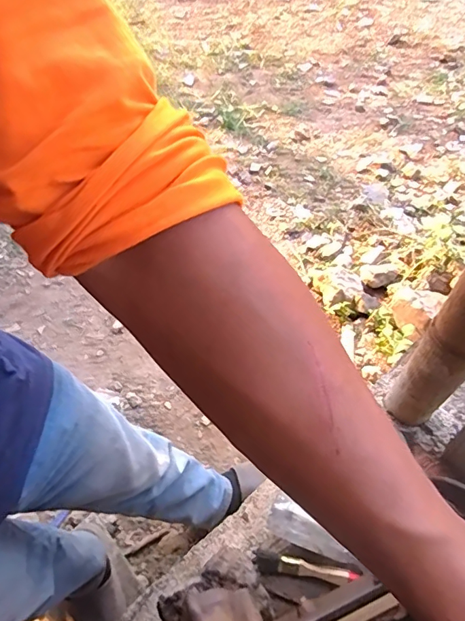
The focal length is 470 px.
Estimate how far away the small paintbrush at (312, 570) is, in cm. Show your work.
Opposite edges: (253, 560), (359, 577)
Real size parallel to the image plane: about 16.1 cm
Apparent size = sqrt((359 - 253)^2 + (577 - 560)^2) = 107 px
Depth = focal length * real size / apparent size = 470 * 16.1 / 107 = 70.7 cm
